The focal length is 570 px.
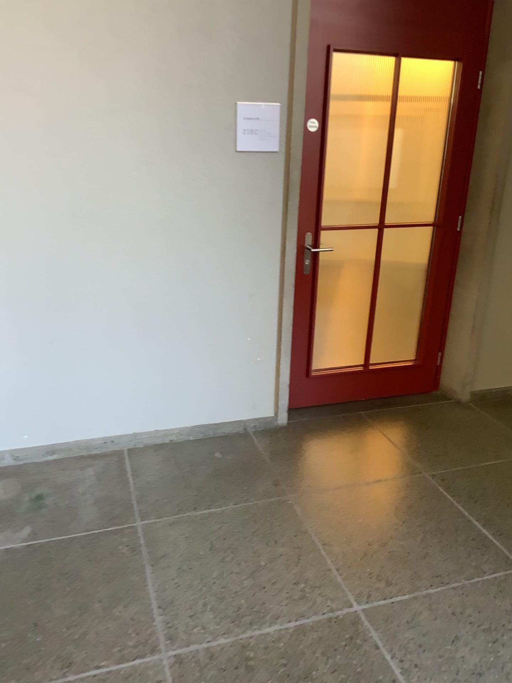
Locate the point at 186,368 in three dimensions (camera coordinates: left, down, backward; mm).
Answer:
(359, 180, -2982)

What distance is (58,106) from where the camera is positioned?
2.39 metres

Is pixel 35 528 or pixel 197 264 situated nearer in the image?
pixel 35 528

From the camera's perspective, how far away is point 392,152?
3.07m

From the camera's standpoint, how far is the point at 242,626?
75.7 inches

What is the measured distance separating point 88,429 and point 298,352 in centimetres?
125

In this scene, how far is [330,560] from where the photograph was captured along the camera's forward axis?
2.22 meters

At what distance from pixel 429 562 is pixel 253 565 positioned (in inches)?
27.4

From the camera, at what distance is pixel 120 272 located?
2703mm

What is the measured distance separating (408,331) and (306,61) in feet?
5.56

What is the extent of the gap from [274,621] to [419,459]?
1314 millimetres

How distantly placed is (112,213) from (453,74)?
6.42 ft

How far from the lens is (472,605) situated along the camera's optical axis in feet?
6.70

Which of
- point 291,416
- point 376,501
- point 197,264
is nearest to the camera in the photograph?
point 376,501

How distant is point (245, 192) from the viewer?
2.77 metres

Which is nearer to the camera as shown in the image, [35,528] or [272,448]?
[35,528]

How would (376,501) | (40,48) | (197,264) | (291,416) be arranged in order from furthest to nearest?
1. (291,416)
2. (197,264)
3. (376,501)
4. (40,48)

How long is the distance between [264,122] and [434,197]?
1.20m

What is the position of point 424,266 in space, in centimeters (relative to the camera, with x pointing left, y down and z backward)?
(-103, -41, -345)

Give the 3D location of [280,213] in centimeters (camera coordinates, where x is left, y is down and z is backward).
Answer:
(-13, -62, -292)

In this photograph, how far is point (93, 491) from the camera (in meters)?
2.61

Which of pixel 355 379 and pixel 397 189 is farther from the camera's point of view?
pixel 355 379

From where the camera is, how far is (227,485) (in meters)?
2.68
